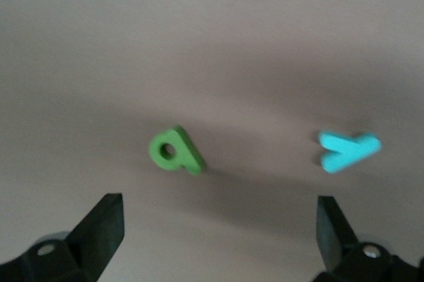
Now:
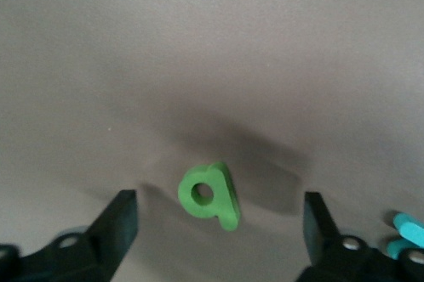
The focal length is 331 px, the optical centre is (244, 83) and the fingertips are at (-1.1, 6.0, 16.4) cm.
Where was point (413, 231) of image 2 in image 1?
[334, 142]
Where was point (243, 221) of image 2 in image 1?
[205, 165]
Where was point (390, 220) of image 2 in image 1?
[315, 138]
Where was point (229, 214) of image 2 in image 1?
[192, 163]
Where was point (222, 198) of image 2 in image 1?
[183, 152]
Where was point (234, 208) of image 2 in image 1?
[195, 158]
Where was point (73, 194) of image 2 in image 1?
[68, 166]
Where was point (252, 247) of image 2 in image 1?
[219, 184]
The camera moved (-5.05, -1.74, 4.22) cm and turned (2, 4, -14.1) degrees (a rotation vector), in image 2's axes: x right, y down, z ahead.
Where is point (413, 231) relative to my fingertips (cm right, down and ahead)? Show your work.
Same point in image 1: (334, 142)
Lens distortion: small
Corrected for the turn = (334, 142) rotated by (-2, -4, 14.1) degrees = (292, 170)
Shift in x = 292 - 413 = -121 px
Pixels from centre = 292 - 244 = 48 px
Depth = (focal length * move right - pixels from centre * move ahead) / shift = (331 * (-5.05) - 48 * 4.22) / (-121) = (-1671.55 - 202.56) / (-121) = -1874.11 / (-121) = 15.5 cm
Right of the camera = (x - centre x) * depth / focal length = (413 - 244) * 15.5 / 331 = 7.9 cm
Down from the camera = (y - centre y) * depth / focal length = (231 - 83) * 15.5 / 331 = 6.9 cm
From the fingertips = (right, down, depth) - fingertips = (7.9, 6.9, 15.5) - (-1.1, 6.0, 16.4) = (9.0, 0.9, -0.9) cm
Between the fingers? no
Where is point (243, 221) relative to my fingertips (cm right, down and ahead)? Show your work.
Same point in image 1: (205, 165)
Lens distortion: small
Corrected for the turn = (205, 165) rotated by (-2, -4, 14.1) degrees = (160, 163)
Shift in x = 160 - 243 = -83 px
Pixels from centre = 160 - 244 = -84 px
Depth = (focal length * move right - pixels from centre * move ahead) / shift = (331 * (-5.05) - (-84) * 4.22) / (-83) = (-1671.55 - (-354.48)) / (-83) = -1317.07 / (-83) = 15.9 cm
Right of the camera = (x - centre x) * depth / focal length = (243 - 244) * 15.9 / 331 = 0.0 cm
Down from the camera = (y - centre y) * depth / focal length = (221 - 83) * 15.9 / 331 = 6.6 cm
From the fingertips = (right, down, depth) - fingertips = (0.0, 6.6, 15.9) - (-1.1, 6.0, 16.4) = (1.1, 0.6, -0.5) cm
Between the fingers? yes
